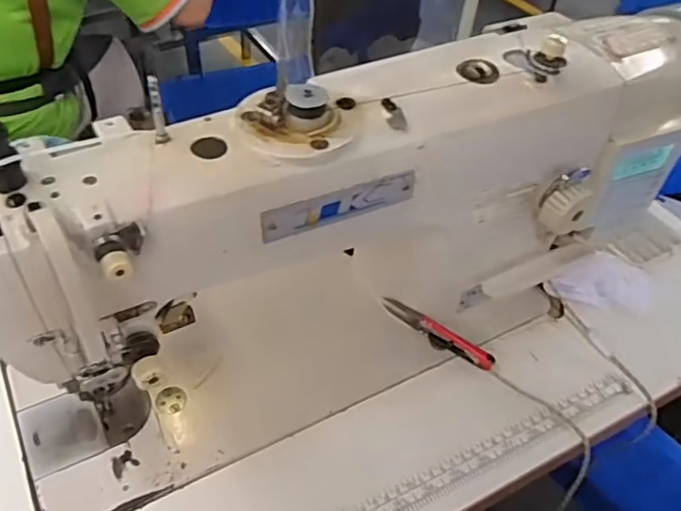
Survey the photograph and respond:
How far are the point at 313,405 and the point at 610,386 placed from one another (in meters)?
0.253

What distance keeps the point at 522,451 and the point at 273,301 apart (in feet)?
0.804

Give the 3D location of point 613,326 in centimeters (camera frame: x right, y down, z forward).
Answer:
(24.4, 6.5, 55.7)

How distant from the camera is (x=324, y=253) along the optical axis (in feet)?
1.943

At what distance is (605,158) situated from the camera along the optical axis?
1.573 feet

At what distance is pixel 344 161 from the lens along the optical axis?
1.183 ft

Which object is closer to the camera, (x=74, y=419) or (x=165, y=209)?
(x=165, y=209)

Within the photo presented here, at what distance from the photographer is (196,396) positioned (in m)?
0.478

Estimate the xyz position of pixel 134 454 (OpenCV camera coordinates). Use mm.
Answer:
(-159, 153, 439)

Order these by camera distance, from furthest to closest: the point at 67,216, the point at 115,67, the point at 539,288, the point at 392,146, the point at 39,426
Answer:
the point at 115,67
the point at 539,288
the point at 39,426
the point at 392,146
the point at 67,216

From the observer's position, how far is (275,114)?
1.158 ft

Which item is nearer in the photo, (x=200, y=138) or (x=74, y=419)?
(x=200, y=138)

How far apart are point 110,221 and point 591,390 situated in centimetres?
41.5

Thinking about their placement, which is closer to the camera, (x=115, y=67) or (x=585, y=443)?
(x=585, y=443)

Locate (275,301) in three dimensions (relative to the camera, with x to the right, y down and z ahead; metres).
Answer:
(-0.061, 0.043, 0.549)

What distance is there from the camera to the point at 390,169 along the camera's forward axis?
38.2 centimetres

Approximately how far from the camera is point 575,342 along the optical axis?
0.547 m

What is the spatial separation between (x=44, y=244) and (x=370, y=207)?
196 millimetres

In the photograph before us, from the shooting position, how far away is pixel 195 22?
100.0 centimetres

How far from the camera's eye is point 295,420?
0.476m

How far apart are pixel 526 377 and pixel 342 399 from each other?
6.22 inches

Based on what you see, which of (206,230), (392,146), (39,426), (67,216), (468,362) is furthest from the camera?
(468,362)

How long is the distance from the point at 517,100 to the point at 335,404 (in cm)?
26.9
